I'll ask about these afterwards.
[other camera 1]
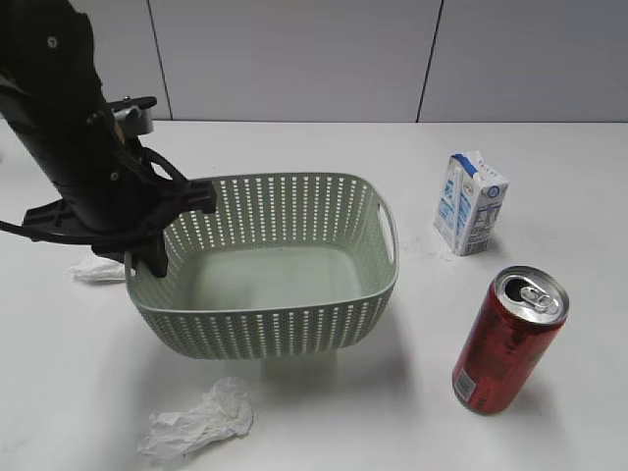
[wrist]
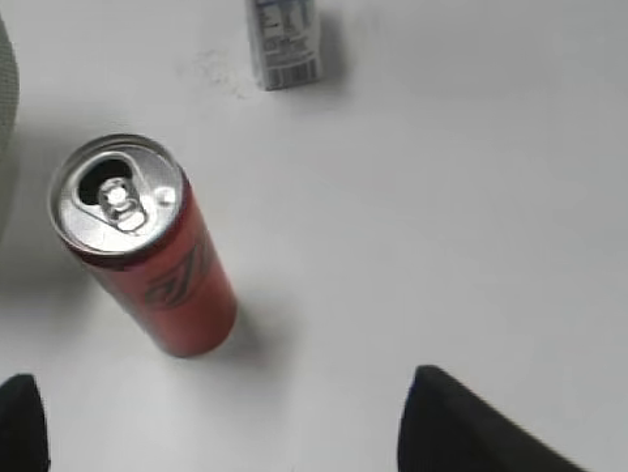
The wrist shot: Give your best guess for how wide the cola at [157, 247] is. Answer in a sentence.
The real width of the cola at [157, 247] is roughly 5.8 cm.
